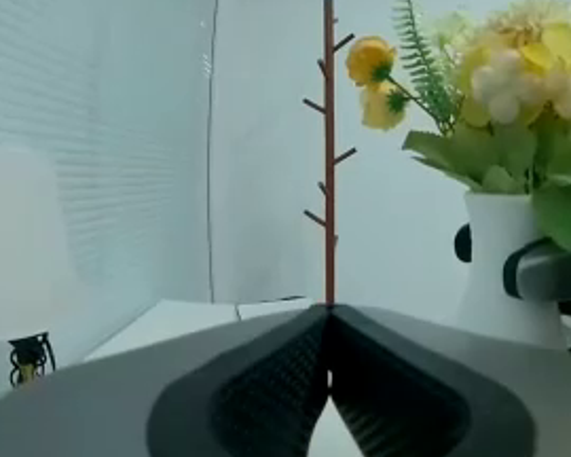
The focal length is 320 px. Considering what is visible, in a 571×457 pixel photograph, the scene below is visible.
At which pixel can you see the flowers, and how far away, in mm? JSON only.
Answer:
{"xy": [512, 102], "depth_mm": 132}

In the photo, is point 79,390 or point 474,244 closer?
point 79,390

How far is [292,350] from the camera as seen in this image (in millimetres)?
94

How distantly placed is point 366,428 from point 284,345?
0.041m

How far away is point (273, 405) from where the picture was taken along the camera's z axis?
8.6cm

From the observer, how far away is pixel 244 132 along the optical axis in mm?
1055

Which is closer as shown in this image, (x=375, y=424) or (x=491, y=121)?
(x=375, y=424)

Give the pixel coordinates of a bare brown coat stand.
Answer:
[328,157]

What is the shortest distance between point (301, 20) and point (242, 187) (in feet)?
2.044

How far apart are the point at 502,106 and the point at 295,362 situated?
0.508 feet

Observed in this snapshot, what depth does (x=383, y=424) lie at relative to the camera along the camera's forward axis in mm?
87

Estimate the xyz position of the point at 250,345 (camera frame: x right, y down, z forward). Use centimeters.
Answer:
(-0.9, 3.2, 8.8)

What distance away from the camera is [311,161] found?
1.065 meters

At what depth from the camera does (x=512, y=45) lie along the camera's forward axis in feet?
0.418

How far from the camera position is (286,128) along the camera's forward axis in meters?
1.042

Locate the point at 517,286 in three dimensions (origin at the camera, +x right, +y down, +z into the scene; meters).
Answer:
(0.115, 0.035, 0.142)

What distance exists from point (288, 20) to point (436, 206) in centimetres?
85.0

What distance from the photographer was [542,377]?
6.1 centimetres

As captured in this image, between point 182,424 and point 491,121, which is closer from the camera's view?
point 182,424
